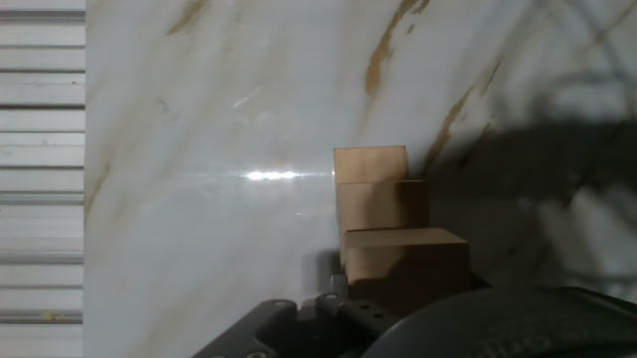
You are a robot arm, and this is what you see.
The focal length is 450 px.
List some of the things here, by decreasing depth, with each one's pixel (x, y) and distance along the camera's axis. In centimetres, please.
- brown wooden block: [384, 163], 29.5 cm
- brown wooden block: [395, 204], 22.5 cm

